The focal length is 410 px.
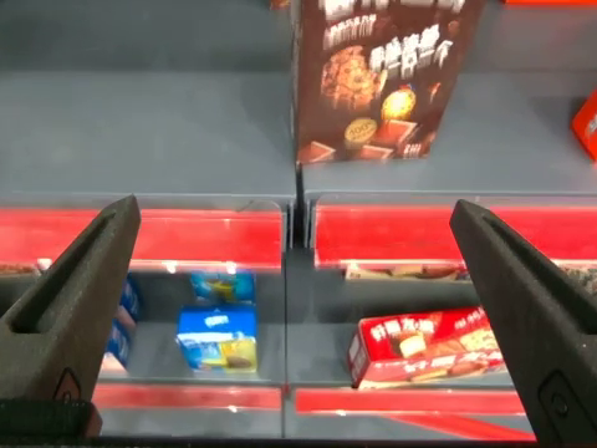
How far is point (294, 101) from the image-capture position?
0.263m

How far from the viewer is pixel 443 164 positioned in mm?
309

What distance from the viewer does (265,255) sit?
11.40 inches

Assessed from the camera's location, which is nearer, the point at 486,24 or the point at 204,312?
the point at 486,24

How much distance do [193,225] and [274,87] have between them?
146 mm

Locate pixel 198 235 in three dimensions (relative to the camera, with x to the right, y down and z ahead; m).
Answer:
(-0.069, 0.008, 0.276)

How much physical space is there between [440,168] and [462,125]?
53 mm

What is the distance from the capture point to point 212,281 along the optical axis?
0.619m

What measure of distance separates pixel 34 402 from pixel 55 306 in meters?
0.025

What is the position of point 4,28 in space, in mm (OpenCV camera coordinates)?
(-294, -196, 383)

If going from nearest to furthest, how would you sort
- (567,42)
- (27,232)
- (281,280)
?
1. (27,232)
2. (567,42)
3. (281,280)

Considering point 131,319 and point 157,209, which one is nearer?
point 157,209

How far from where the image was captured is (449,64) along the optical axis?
250 millimetres

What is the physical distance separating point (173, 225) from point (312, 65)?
0.136 m

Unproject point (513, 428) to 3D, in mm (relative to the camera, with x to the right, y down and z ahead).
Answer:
(353, 338, 694)

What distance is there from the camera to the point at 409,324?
1.931 feet

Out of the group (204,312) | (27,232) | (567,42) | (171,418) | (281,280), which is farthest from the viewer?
(281,280)

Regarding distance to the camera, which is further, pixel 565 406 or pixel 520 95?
pixel 520 95

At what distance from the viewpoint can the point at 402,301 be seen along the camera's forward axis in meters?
0.722

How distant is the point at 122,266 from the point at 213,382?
0.569 meters

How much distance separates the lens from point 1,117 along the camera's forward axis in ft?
0.992

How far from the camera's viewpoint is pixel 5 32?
14.83 inches

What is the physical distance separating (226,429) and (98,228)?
62.7cm
